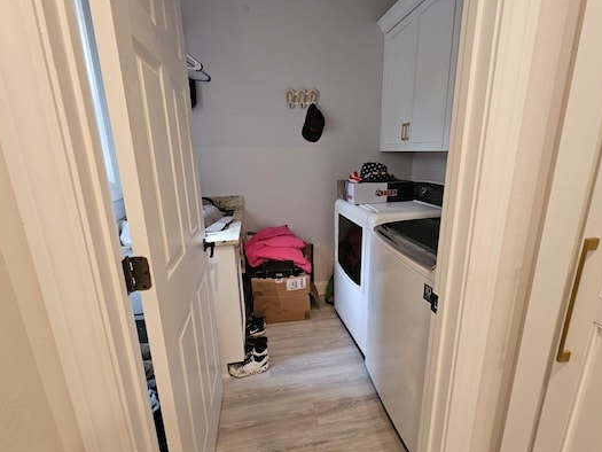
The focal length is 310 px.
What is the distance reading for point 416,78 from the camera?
6.30ft

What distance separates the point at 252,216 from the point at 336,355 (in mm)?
1316

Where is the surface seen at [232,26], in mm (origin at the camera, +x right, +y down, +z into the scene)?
(-493, -1454, 2376)

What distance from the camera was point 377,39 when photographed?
8.28 ft

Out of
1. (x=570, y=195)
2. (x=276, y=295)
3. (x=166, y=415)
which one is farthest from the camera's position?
(x=276, y=295)

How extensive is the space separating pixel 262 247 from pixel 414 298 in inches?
56.7

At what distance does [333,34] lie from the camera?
8.14 feet

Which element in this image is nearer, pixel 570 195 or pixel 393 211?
pixel 570 195

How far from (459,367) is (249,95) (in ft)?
7.67

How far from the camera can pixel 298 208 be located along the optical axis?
8.95ft

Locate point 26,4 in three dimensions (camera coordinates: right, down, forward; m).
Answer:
(-0.40, -0.32, 0.50)

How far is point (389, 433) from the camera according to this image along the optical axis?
1.46 m

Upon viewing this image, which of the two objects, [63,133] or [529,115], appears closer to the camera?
[63,133]

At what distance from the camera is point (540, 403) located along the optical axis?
0.75 m

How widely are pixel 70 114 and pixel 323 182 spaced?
7.36 ft

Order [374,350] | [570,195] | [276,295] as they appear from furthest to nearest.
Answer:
1. [276,295]
2. [374,350]
3. [570,195]

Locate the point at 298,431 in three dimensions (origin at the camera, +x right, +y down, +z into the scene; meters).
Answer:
(-0.01, 1.02, 1.50)

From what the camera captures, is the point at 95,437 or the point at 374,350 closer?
the point at 95,437

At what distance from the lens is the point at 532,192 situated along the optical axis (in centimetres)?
72

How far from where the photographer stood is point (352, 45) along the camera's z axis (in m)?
2.52

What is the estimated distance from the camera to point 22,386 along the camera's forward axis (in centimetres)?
57

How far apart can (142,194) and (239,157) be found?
6.28 feet

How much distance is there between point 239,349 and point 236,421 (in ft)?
1.30
